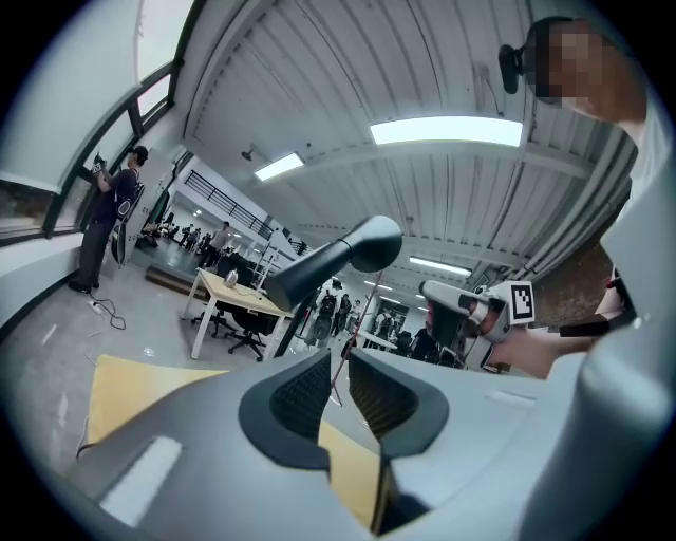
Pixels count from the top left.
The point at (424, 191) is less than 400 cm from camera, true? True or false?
True
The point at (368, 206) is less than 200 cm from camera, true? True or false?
False
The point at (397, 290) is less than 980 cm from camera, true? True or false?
True
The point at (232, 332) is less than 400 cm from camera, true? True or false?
True
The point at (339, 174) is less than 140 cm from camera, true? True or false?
False
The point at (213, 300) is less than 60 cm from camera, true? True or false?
False
